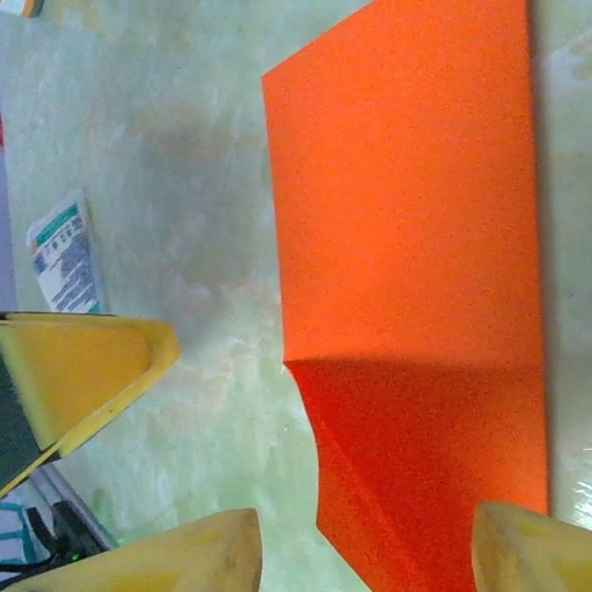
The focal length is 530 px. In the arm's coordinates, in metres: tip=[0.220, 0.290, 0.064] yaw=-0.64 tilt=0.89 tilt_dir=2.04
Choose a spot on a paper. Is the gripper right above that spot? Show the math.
Paper: at (422, 243)
Spot straight below the gripper: (520, 462)
Offset right in the picture ≈ -0.026 m
Offset up in the picture ≈ 0.054 m
Picture right, in the arm's axes = (cos(yaw), sin(yaw)) = (cos(-0.64), sin(-0.64)) = (0.802, -0.597)
Picture up, in the arm's axes = (-sin(yaw), cos(yaw)) = (0.597, 0.802)
Move = offset right * picture right + offset up * picture up = -0.026 * (0.802, -0.597) + 0.054 * (0.597, 0.802) = (0.011, 0.059) m
Goal = tip + move = (0.220, 0.290) + (0.011, 0.059) = (0.231, 0.349) m
Distance to move = sqrt(0.011^2 + 0.059^2) = 0.060 m
Lined up (within 0.02 m)? 0.060 >= 0.02, so no
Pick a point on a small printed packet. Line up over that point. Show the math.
Small printed packet: at (68, 250)
Spot straight below the gripper: (520, 462)
Offset right in the picture ≈ -0.323 m
Offset up in the picture ≈ 0.070 m
Picture right, in the arm's axes = (cos(yaw), sin(yaw)) = (cos(-0.64), sin(-0.64)) = (0.802, -0.597)
Picture up, in the arm's axes = (-sin(yaw), cos(yaw)) = (0.597, 0.802)
Move = offset right * picture right + offset up * picture up = -0.323 * (0.802, -0.597) + 0.070 * (0.597, 0.802) = (-0.217, 0.249) m
Goal = tip + move = (0.220, 0.290) + (-0.217, 0.249) = (0.003, 0.539) m
Distance to move = sqrt((-0.217)^2 + 0.249^2) = 0.330 m
Lined up before moving (within 0.02 m)? 0.330 >= 0.02, so no
